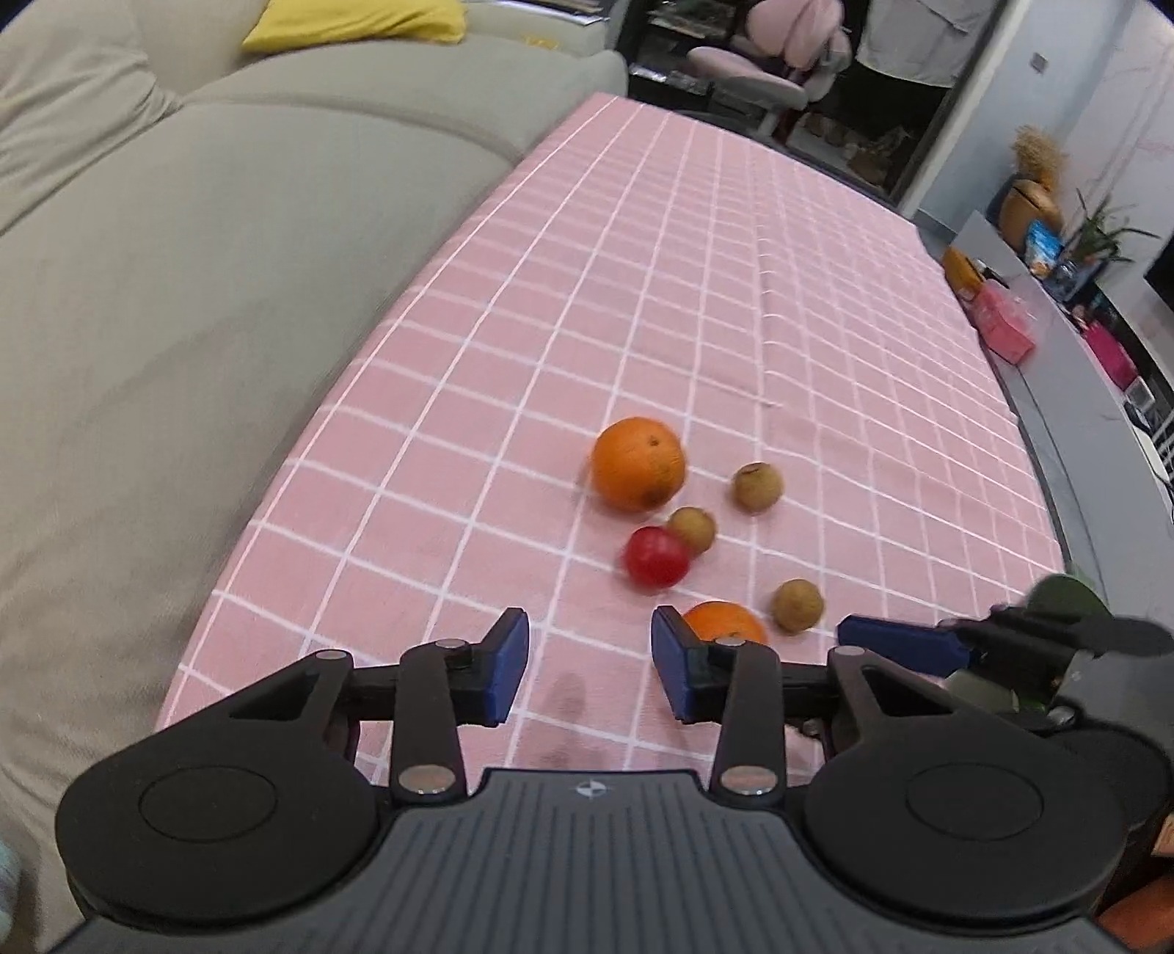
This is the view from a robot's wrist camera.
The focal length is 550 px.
The physical width of the red fruit comes out to 3.0 cm.
